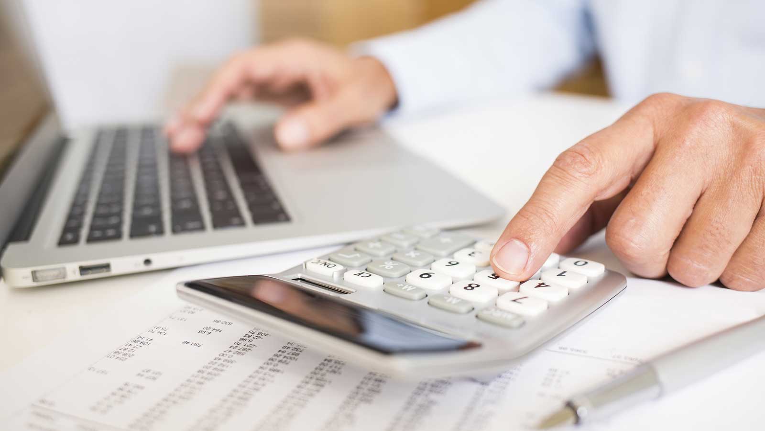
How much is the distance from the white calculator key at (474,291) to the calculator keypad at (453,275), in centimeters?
1.8 cm
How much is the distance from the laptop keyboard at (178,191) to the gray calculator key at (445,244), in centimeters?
16.3 cm
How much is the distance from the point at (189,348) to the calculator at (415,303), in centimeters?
8.0 cm
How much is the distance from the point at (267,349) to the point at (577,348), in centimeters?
10.5 cm
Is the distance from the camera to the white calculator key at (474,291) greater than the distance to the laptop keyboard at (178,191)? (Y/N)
N
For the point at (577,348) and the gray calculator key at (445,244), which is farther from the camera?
The gray calculator key at (445,244)
